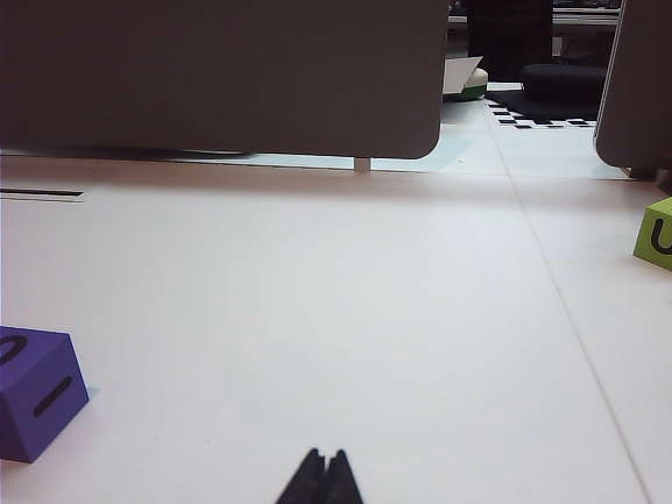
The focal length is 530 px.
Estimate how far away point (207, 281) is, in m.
0.458
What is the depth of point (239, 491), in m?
0.272
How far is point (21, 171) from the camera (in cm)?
69.5
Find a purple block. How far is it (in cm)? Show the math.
Position in the image: (42, 388)
Edge pixels: (44, 332), (44, 448)
Apparent size = 448 - 332 = 116 px
Physical size ≈ 6.4 cm
Depth = focal length · physical size / apparent size = 530 · 6.4 / 116 = 29.2 cm
